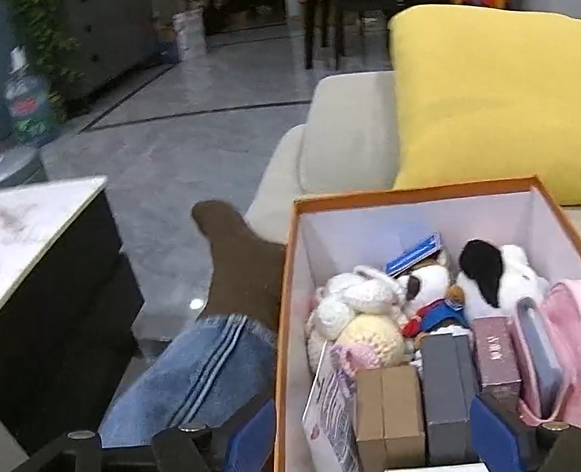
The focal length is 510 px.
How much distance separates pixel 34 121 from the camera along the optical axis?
282.6 cm

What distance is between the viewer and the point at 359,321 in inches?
14.80

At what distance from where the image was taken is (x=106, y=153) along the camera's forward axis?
2465 mm

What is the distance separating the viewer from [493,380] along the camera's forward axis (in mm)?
273

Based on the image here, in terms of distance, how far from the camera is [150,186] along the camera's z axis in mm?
1972

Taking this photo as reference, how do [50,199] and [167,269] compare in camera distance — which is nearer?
[50,199]

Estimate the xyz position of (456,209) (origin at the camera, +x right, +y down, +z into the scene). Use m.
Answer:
(0.145, -0.025, 0.428)

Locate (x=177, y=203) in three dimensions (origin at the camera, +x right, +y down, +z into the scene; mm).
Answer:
(-409, -122, 1789)

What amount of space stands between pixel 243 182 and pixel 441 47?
122.5 cm

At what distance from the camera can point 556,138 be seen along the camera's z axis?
580 mm

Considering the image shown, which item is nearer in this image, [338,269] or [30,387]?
[338,269]

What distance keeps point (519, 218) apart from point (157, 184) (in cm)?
173.9

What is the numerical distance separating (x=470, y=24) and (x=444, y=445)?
647 mm

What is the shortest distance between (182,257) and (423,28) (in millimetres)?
985

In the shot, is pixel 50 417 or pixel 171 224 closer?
pixel 50 417

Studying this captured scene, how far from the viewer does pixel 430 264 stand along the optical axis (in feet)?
1.355

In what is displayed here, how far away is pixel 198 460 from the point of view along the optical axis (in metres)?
0.086

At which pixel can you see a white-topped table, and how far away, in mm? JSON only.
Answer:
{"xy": [35, 218], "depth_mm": 857}
